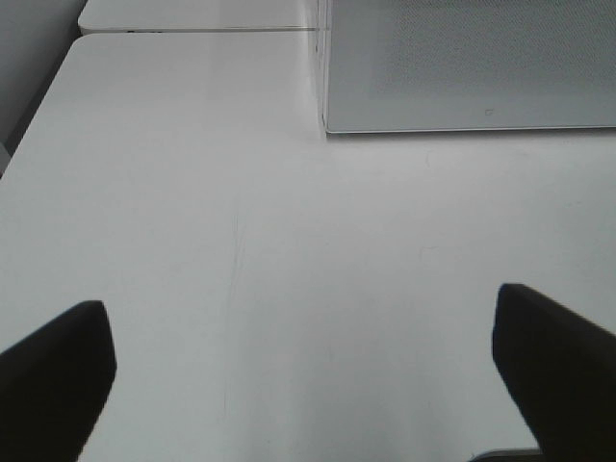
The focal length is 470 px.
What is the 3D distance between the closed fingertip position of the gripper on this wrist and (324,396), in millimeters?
254

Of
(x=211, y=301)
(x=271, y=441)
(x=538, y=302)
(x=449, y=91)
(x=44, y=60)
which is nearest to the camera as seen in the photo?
(x=538, y=302)

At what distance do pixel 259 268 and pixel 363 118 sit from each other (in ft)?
0.651

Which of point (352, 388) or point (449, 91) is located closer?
point (352, 388)

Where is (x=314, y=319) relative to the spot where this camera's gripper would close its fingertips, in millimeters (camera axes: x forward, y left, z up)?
(272, -7, -58)

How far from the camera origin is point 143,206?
0.475 metres

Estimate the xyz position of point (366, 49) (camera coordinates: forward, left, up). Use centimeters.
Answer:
(44.3, -5.6, 14.9)

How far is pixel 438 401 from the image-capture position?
348mm

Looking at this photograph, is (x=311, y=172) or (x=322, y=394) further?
(x=311, y=172)

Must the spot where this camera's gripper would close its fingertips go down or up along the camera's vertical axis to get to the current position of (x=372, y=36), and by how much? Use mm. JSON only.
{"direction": "up", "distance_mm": 190}

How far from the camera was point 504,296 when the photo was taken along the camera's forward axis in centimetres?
11.6

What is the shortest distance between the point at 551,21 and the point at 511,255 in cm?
21.5

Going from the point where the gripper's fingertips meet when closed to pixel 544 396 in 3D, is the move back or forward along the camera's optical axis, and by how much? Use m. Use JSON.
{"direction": "back", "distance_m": 0.019}

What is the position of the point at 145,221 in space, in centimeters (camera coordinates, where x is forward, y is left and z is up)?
(46.2, 15.6, -1.1)

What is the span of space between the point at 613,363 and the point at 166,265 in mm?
391

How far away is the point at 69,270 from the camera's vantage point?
0.426 meters

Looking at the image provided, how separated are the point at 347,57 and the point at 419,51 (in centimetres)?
6.8

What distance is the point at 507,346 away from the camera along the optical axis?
0.379ft

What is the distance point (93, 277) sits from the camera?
42.1 centimetres

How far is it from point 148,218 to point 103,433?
0.196m

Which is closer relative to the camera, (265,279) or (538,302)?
(538,302)

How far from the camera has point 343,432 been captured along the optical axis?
335mm

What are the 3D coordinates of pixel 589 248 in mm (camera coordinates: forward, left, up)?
(434, -256, -35)

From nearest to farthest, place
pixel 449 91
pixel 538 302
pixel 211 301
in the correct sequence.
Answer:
pixel 538 302 → pixel 211 301 → pixel 449 91

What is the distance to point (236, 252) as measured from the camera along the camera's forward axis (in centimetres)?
43.7

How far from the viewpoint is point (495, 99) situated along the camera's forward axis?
0.496 m

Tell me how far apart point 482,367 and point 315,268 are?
15.5cm
